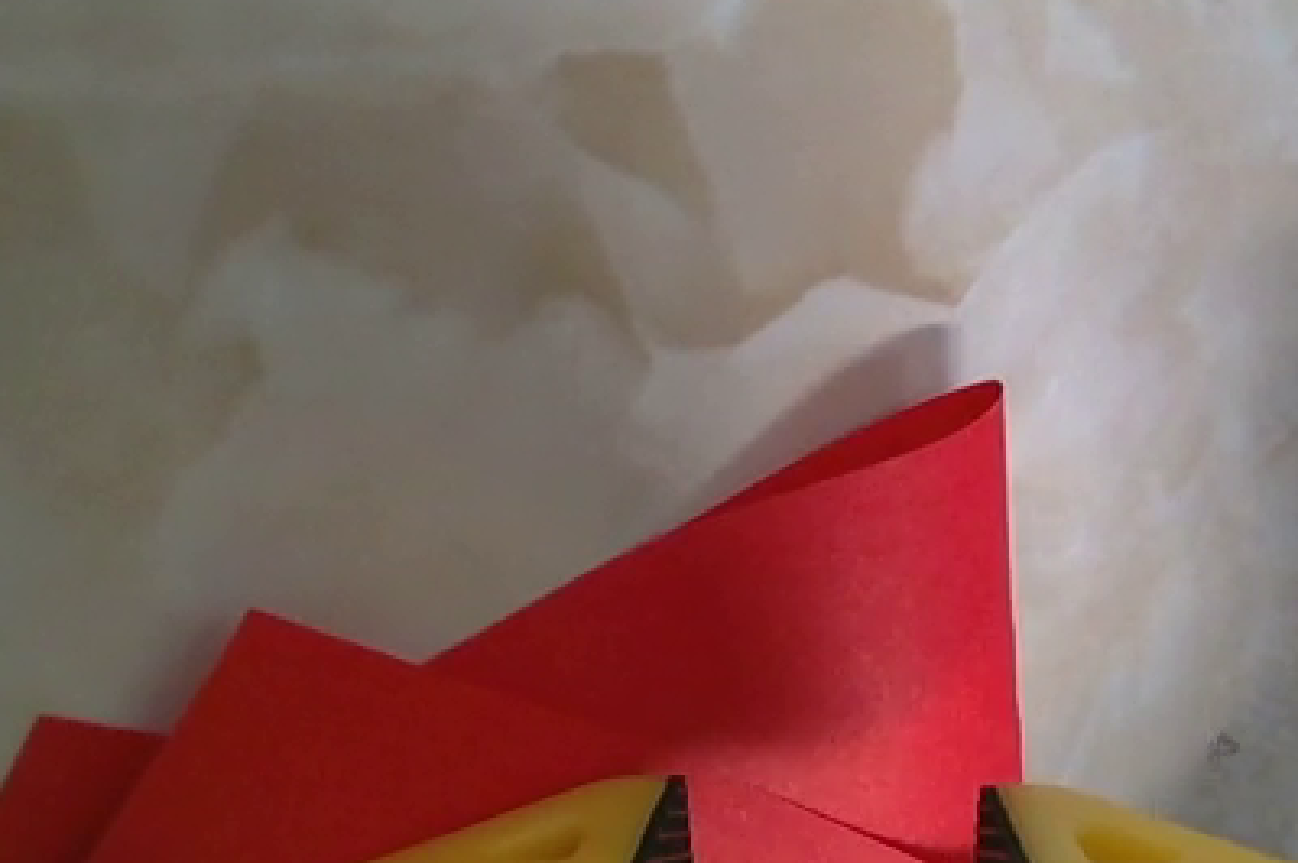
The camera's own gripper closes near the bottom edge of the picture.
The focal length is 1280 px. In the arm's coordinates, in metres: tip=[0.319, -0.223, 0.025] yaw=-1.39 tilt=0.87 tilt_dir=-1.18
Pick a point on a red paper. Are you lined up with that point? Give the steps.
Red paper: at (783, 663)
Where the gripper would land if lowered vertically: (735, 789)
Error right in the image ≈ 0.006 m
Error up in the image ≈ 0.008 m
Image right, in the arm's axes = (cos(yaw), sin(yaw)) = (cos(-1.39), sin(-1.39)) = (0.180, -0.984)
Image up, in the arm's axes = (-sin(yaw), cos(yaw)) = (0.984, 0.180)
Move = error right × image right + error up × image up = 0.006 × (0.180, -0.984) + 0.008 × (0.984, 0.180) = (0.009, -0.004) m
Goal = tip + move = (0.319, -0.223) + (0.009, -0.004) = (0.328, -0.227) m
Length of the move = √(0.009² + (-0.004)²) = 0.010 m
Lined up (within 0.02 m)? 0.010 < 0.02, so yes
